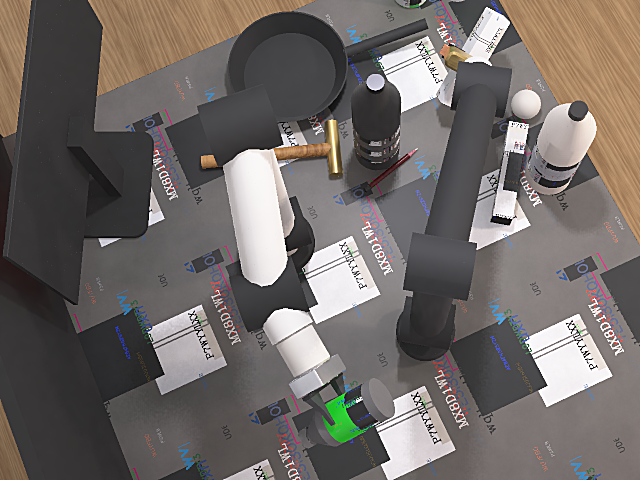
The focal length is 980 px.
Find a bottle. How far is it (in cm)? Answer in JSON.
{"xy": [560, 147], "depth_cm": 165.5}
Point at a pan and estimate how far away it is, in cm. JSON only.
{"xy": [299, 61], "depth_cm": 198.3}
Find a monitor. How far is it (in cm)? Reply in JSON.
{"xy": [69, 154], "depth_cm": 168.3}
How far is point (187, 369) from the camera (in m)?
1.831
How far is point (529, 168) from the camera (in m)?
1.842
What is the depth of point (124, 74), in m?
2.792
